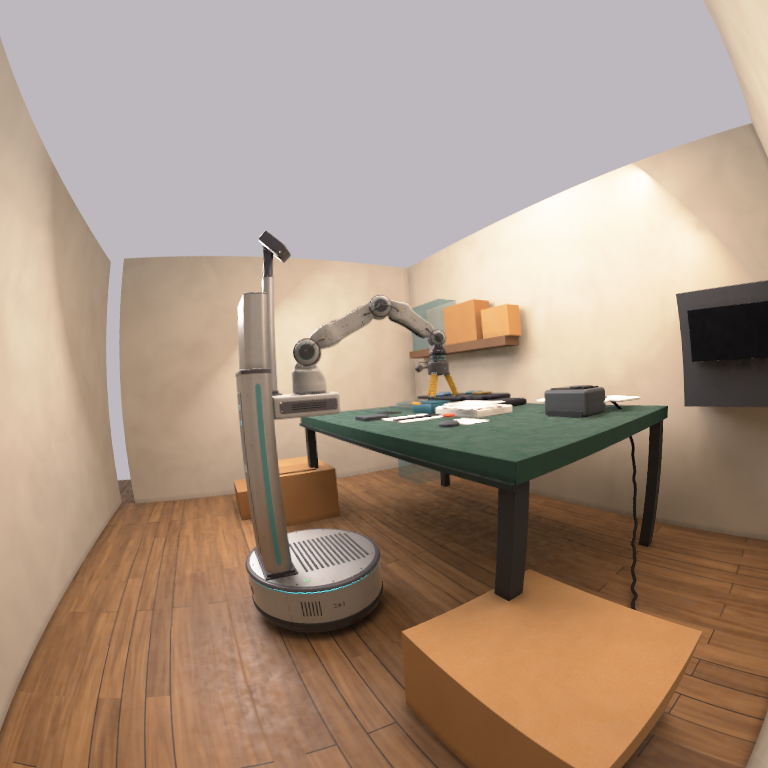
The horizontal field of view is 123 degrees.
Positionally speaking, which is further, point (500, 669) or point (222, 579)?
point (222, 579)

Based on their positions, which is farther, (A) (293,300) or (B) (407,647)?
(A) (293,300)

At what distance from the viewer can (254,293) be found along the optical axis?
1.16m

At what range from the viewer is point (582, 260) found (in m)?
2.01

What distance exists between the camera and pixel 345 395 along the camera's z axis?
351.8 centimetres

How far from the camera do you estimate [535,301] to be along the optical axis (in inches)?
94.97

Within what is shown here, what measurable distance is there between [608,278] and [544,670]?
212.4cm

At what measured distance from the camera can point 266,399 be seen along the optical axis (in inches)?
45.90

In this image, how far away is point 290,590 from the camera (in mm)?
1074

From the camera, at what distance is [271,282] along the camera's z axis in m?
1.45

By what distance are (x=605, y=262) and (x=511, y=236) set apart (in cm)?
87.3

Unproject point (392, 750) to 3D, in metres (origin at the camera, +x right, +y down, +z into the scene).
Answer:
(0.022, 0.945, 0.572)

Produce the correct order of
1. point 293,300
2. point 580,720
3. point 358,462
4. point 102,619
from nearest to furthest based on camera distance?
point 580,720 < point 102,619 < point 293,300 < point 358,462

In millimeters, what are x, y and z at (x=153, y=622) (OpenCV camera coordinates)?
(-968, 1002, 1042)

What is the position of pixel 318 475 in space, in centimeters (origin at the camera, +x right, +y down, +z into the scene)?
(-44.7, 62.5, 235.8)

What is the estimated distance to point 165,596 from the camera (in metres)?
1.26

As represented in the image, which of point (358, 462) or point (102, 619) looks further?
point (358, 462)

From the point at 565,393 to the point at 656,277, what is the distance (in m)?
1.03

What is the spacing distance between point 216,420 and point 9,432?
2.04 m

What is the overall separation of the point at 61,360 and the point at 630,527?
3.52 meters

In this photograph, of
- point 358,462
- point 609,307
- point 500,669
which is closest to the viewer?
point 500,669

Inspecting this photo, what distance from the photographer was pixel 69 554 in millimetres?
1239

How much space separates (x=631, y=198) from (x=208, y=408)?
11.745 feet
